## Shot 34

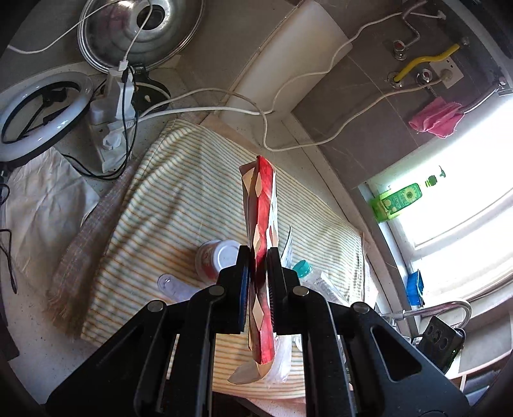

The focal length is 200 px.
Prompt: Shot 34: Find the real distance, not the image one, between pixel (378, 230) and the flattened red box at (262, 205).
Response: 62.0 centimetres

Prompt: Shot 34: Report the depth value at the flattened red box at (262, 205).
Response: 12.0 centimetres

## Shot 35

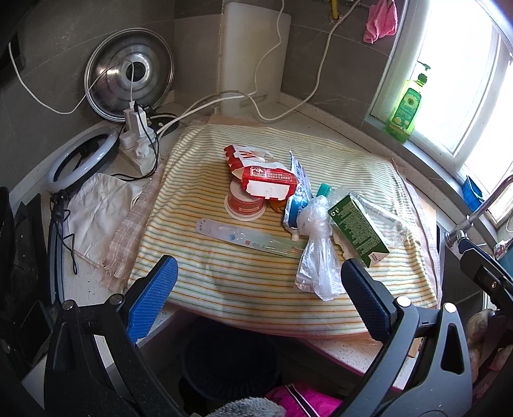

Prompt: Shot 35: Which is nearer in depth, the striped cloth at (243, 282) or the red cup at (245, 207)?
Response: the striped cloth

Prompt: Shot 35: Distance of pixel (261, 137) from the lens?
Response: 49.2 centimetres

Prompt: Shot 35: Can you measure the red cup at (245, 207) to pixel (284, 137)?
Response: 28.6 centimetres

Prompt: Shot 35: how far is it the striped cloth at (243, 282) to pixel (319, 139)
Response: 43.7 centimetres

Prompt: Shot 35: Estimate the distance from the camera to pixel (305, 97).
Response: 61.0 centimetres

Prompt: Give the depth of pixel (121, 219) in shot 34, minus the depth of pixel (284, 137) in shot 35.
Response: -28.6 centimetres

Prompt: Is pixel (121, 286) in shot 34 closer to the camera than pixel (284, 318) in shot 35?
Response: yes

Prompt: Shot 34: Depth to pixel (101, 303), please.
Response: 15.6 centimetres

